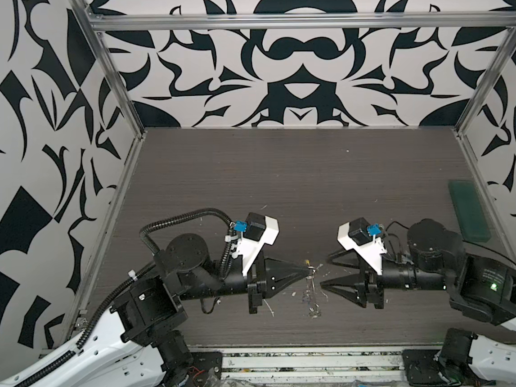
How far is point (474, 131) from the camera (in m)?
1.230
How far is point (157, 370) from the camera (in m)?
0.617
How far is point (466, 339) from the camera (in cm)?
66.6
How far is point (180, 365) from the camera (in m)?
0.652
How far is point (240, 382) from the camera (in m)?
0.741
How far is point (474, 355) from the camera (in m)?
0.635
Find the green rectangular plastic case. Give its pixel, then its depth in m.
(473, 222), 0.976 m
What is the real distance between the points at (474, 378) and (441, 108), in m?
0.852
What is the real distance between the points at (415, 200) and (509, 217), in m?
0.284
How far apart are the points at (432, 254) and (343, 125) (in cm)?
84.9
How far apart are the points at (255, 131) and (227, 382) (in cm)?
79.6
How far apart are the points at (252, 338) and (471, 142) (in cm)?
100.6
